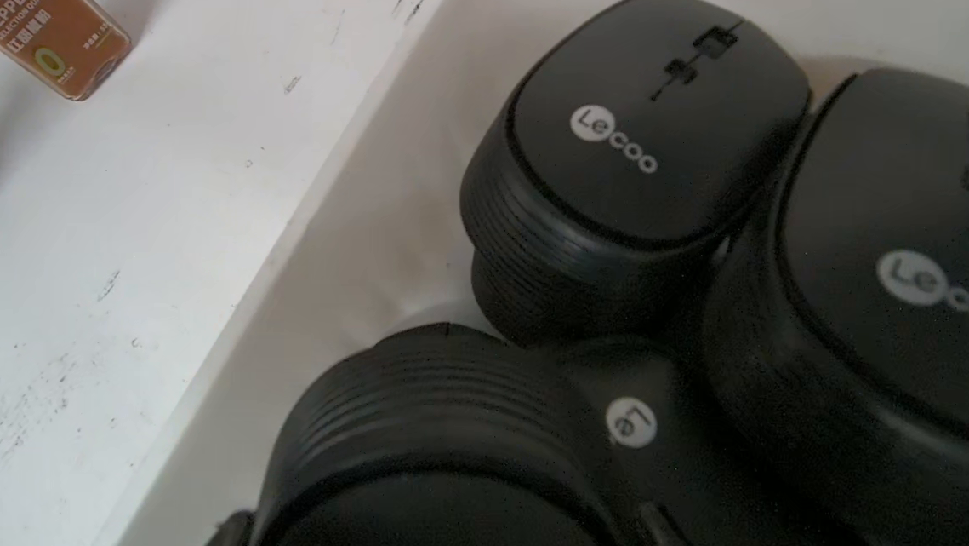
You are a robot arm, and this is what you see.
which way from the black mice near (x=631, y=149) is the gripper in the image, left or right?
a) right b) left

b)

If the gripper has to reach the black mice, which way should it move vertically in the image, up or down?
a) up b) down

a)

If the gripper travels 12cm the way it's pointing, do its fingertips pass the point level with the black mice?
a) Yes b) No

a)

